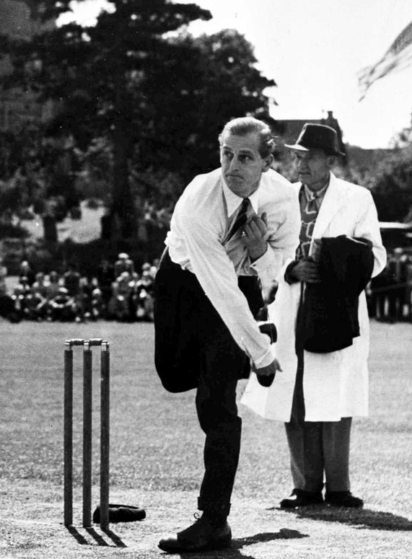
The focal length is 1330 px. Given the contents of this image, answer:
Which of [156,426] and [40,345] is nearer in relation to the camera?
[156,426]

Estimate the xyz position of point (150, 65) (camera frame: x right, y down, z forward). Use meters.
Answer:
(-2.11, -8.11, 50.61)

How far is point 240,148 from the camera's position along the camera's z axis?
6102mm

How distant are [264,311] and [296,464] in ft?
5.86

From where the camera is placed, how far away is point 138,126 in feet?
177

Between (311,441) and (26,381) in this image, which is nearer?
(311,441)

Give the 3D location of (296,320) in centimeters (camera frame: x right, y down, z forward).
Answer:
(57, 26, 835)

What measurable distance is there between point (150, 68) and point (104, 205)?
15597 millimetres

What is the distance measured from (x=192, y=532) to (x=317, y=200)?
2865 millimetres

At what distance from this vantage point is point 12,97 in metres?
68.7

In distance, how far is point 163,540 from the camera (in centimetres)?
613

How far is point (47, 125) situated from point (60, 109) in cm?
256

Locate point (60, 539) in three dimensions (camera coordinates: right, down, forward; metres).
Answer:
(-0.70, 1.25, 6.39)

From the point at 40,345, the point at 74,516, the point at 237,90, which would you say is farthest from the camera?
the point at 237,90

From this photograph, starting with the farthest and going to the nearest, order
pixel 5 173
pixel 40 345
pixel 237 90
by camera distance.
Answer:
pixel 5 173
pixel 237 90
pixel 40 345

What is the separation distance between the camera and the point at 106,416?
686 centimetres

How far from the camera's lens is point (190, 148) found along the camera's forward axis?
53.4m

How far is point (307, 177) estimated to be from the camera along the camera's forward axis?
27.3ft

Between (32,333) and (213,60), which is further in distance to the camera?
(213,60)

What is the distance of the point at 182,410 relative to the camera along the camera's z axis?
1469 centimetres

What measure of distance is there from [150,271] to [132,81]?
1822 centimetres

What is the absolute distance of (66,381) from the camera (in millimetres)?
6887

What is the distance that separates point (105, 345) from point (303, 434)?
79.3 inches
